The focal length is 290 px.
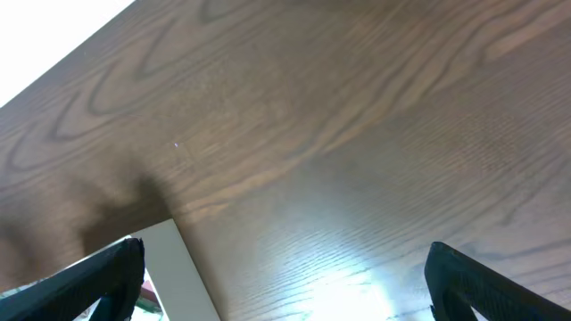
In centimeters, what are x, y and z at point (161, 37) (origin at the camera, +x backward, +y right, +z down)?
(-43.7, -18.4, -18.6)

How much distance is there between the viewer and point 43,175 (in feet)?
1.630

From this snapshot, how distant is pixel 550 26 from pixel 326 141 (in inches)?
11.10

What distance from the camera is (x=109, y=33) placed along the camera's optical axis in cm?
45.9

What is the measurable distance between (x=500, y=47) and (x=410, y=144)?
15.0 cm

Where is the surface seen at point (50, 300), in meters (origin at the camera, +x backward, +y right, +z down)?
(-0.063, -0.051, 0.031)

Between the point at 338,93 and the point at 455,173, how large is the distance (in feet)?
0.573

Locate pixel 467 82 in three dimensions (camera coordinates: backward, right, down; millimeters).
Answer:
(-345, 221, -92)

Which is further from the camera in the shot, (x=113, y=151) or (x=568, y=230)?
(x=113, y=151)

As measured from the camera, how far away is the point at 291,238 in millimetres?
399

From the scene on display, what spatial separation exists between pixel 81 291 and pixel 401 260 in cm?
37.2

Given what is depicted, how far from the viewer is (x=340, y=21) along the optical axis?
37.7 cm

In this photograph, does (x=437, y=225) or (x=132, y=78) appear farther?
(x=132, y=78)

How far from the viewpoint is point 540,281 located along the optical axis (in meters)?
0.333

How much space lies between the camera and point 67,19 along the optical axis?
41.6 cm

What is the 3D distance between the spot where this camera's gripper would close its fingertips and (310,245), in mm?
312

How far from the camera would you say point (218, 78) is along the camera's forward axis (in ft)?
1.371

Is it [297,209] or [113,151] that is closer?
[297,209]

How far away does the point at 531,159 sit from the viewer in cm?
33.2

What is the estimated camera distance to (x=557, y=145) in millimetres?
326

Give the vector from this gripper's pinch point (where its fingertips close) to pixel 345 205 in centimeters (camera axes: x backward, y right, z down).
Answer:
(-28.7, 8.3, 2.6)

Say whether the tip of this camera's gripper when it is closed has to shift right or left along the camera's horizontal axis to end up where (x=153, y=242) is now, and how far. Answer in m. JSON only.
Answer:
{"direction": "left", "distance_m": 0.171}

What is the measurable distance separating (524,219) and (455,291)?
34.9 centimetres

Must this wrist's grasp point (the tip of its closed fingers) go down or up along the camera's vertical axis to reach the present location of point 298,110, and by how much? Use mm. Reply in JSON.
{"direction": "up", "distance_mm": 101}

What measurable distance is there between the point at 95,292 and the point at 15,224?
2.039 feet
